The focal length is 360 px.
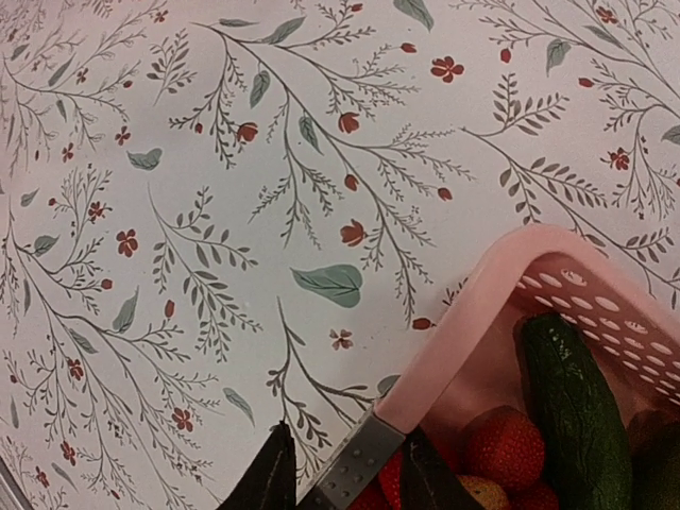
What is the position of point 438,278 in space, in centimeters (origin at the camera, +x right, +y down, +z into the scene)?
(4.4, 1.2, 16.2)

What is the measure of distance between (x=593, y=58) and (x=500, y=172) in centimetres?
10.5

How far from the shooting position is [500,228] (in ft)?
0.524

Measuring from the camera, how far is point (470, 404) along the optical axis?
0.481ft

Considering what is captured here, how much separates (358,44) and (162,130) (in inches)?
4.80

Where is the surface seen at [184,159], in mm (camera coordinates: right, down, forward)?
(-86, -51, 182)

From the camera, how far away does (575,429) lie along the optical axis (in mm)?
113

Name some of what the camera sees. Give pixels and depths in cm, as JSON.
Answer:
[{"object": "cucumber", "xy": [574, 404], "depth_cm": 11.6}]

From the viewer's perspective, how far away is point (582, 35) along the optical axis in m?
0.159

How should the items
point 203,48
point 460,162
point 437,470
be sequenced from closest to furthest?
point 437,470 → point 460,162 → point 203,48

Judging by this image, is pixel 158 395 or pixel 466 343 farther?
pixel 158 395

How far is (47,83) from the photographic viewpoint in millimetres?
207

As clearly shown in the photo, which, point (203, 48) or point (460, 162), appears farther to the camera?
point (203, 48)

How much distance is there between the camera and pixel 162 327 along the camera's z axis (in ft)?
0.582

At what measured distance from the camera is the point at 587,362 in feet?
0.391

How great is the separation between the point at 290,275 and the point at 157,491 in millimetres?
166

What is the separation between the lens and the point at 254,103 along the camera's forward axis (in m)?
0.179

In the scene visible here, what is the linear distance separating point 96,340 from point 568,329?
0.251 m
